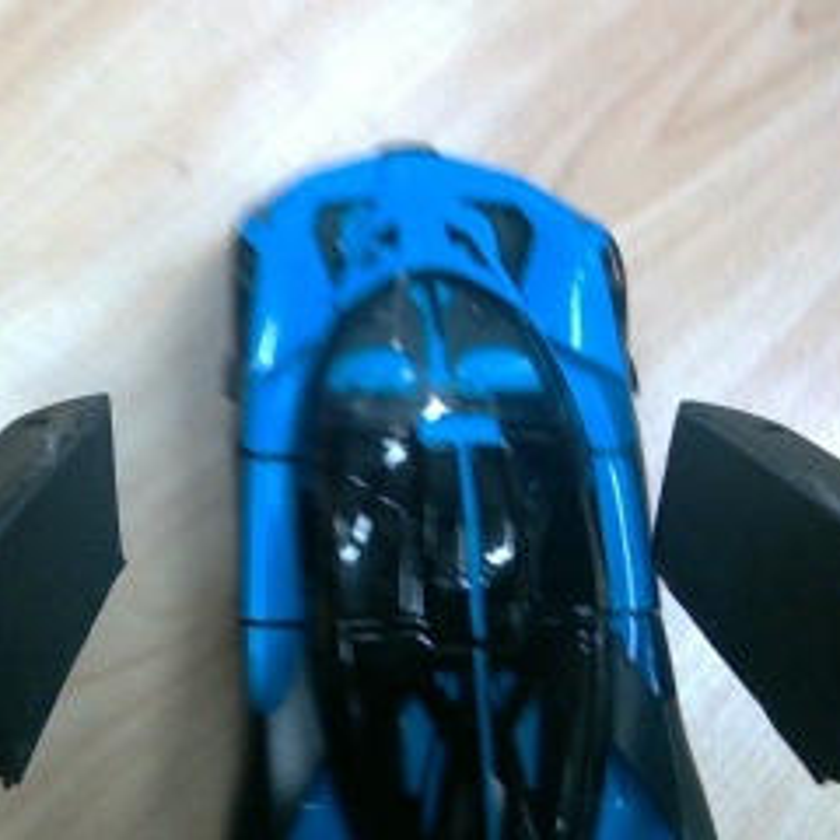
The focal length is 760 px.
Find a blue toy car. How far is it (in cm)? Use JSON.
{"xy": [460, 673], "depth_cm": 10.1}
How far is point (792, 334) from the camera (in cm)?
15.3
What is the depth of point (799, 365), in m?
0.151
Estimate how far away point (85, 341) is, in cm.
14.7
